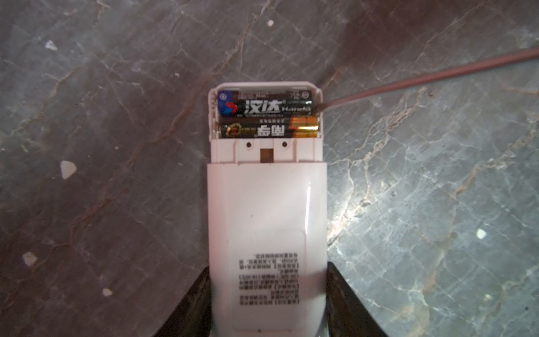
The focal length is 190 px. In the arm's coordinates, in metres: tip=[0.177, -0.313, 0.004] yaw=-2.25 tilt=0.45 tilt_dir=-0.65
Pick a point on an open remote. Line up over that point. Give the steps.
Open remote: at (267, 218)
Going straight down, the gripper lands at: (265, 277)
Error right in the picture ≈ 0.001 m
Error up in the picture ≈ 0.030 m
Picture right, in the arm's axes = (cos(yaw), sin(yaw)) = (cos(-2.25), sin(-2.25)) = (-0.628, -0.778)
Picture up, in the arm's axes = (-sin(yaw), cos(yaw)) = (0.778, -0.628)
Move = error right × picture right + error up × picture up = 0.001 × (-0.628, -0.778) + 0.030 × (0.778, -0.628) = (0.023, -0.020) m
New position = tip + move = (0.177, -0.313) + (0.023, -0.020) = (0.200, -0.333) m
Length of the move = √(0.023² + (-0.020)²) = 0.030 m
Lined up before moving (within 0.02 m)? 0.030 ≥ 0.02, so no
